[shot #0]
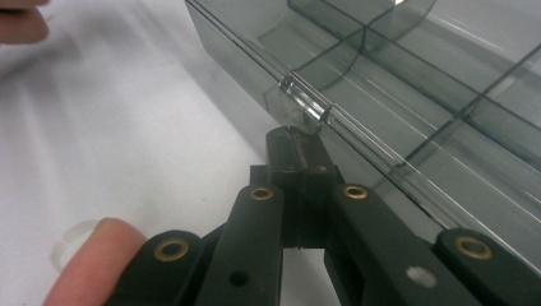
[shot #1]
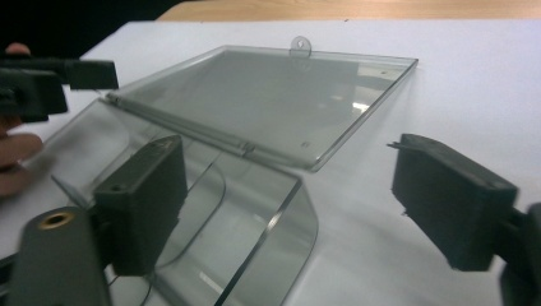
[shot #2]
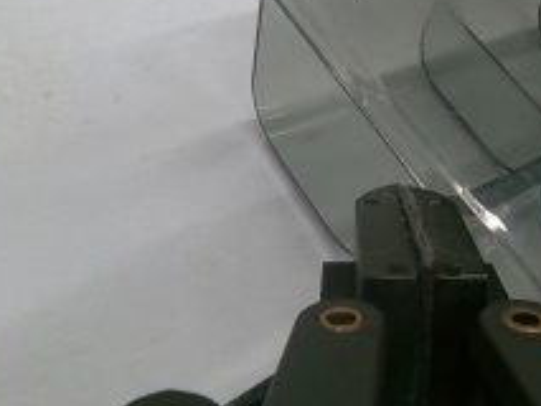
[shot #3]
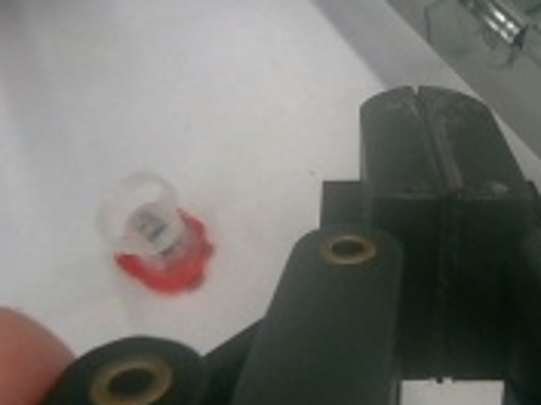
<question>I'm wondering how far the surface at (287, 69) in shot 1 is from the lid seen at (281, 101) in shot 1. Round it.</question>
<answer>4cm.</answer>
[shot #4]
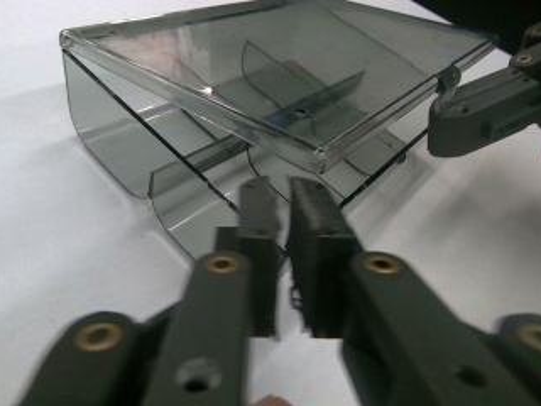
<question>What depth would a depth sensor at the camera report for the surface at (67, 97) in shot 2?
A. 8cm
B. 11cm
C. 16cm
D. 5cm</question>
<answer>C.</answer>
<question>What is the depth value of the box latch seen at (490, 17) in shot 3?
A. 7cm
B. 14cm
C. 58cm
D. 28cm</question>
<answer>B.</answer>
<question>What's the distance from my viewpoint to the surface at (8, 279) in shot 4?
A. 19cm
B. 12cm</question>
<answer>B.</answer>
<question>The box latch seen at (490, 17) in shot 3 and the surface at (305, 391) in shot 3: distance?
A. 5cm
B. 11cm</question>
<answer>B.</answer>
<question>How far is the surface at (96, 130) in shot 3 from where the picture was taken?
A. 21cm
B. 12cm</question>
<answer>A.</answer>
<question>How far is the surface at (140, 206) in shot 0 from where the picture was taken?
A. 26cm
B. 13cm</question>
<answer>B.</answer>
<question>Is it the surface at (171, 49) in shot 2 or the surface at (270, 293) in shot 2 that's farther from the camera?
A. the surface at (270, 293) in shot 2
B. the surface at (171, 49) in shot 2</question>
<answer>B.</answer>
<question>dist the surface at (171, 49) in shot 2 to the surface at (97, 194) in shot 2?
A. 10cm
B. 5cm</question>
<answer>B.</answer>
